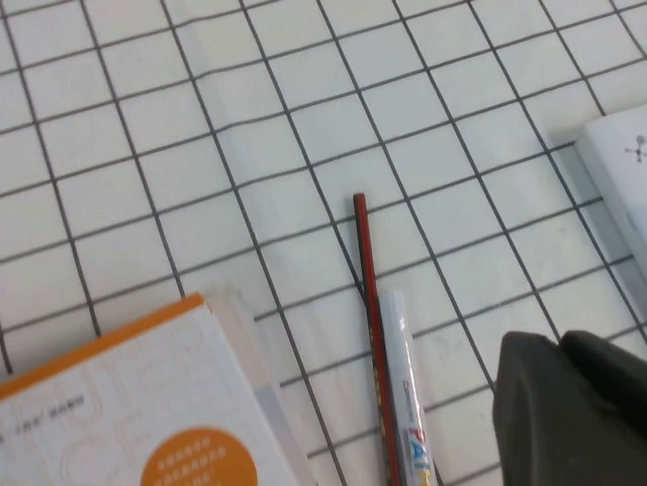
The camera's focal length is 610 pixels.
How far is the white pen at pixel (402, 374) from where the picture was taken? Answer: 12.6 inches.
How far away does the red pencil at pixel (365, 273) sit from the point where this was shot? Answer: 13.7 inches.
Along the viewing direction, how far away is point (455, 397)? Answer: 13.1 inches.
